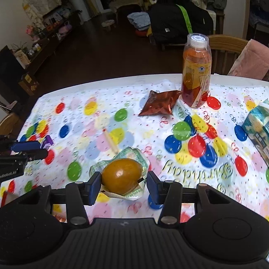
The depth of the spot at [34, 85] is 193.7 cm.
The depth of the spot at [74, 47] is 244.7 cm.
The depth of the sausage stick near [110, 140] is 38.4 cm.
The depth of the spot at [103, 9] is 346.6 cm.
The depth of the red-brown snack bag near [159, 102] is 35.7 cm.
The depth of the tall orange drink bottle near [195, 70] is 28.6 cm.
